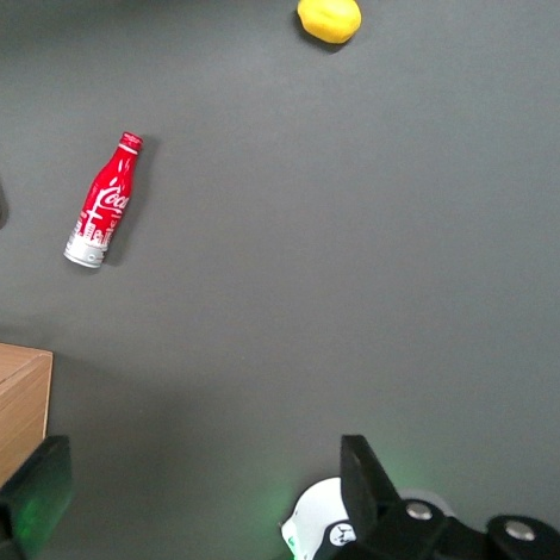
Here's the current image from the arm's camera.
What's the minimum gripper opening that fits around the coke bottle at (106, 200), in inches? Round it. 2 inches.
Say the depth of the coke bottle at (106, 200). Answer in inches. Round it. 24 inches.
